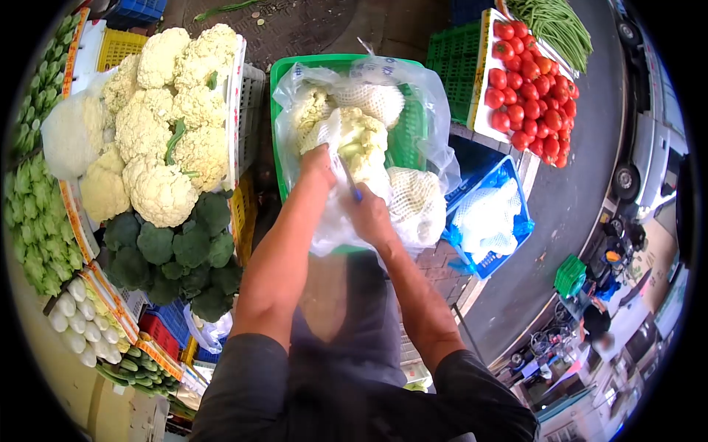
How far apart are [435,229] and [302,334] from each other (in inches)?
18.80

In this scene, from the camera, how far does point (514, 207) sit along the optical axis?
2.739 ft

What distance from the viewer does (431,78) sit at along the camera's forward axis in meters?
0.43

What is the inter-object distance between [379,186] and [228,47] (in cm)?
53.4

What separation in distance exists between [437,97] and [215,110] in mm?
503

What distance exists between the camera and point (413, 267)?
391 mm

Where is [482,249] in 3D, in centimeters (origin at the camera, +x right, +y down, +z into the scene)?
(64.0, 17.4, 93.6)

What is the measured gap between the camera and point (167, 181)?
14.32 inches

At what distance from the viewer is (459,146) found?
0.95 metres

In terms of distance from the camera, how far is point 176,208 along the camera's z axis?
1.268 feet

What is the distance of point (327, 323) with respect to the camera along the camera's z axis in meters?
1.41

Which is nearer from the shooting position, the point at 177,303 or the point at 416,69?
the point at 416,69

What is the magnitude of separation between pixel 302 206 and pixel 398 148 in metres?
0.49

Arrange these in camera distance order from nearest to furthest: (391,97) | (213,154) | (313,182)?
(313,182), (213,154), (391,97)

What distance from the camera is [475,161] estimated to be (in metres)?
0.82

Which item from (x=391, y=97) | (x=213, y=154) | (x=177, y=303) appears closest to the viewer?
(x=213, y=154)

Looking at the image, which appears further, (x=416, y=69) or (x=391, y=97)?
(x=391, y=97)

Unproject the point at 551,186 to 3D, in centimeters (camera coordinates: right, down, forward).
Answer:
(177.9, -23.5, 138.2)

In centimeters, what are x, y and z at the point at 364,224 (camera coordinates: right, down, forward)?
(2.8, 2.1, 40.7)

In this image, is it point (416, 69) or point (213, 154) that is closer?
point (416, 69)

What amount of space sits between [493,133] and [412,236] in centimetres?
43.8

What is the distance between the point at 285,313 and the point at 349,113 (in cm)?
49.7

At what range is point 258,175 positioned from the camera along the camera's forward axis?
0.89 m
